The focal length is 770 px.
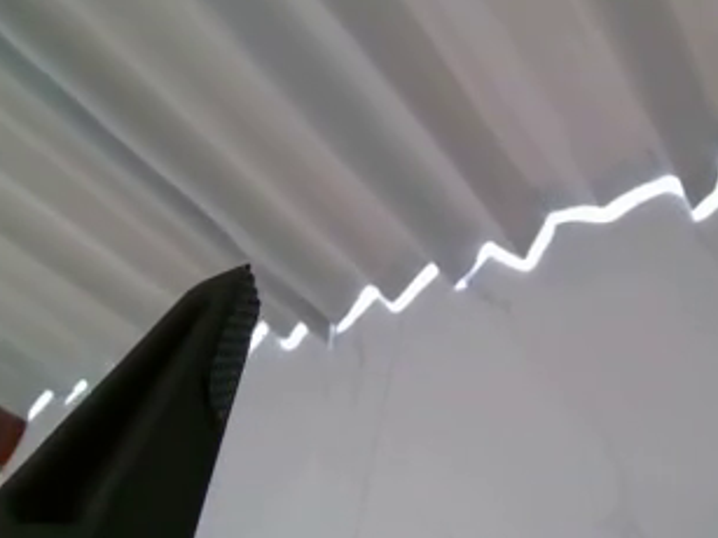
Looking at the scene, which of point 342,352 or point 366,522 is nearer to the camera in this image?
point 366,522

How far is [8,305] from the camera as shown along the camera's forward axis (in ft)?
6.683

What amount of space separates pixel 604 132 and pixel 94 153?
0.970m

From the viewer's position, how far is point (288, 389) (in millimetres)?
1799

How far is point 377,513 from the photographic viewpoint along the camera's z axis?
1.413 meters

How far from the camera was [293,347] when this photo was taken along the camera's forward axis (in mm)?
1884

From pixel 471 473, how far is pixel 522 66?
0.739m

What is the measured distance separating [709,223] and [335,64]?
0.740 meters

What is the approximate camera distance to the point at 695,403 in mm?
1135

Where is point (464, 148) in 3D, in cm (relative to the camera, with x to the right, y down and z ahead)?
(20.7, -23.3, 147.1)

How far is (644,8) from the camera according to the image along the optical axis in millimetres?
1206

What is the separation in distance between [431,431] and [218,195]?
639mm

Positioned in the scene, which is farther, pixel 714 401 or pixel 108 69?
pixel 108 69

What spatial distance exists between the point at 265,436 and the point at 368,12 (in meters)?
0.951

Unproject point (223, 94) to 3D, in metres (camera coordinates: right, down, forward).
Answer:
(-0.234, -0.310, 1.430)

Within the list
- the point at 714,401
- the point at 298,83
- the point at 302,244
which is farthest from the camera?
the point at 302,244

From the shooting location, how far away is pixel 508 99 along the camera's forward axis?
141.7 cm

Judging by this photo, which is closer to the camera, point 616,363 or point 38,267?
point 616,363

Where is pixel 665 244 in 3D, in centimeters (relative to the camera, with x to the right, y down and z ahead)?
(58.1, -4.8, 137.6)

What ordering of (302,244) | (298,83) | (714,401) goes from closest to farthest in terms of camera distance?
(714,401), (298,83), (302,244)

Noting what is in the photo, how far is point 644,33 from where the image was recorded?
122.7 centimetres

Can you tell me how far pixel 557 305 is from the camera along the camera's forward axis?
1446 millimetres

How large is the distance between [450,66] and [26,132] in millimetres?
803
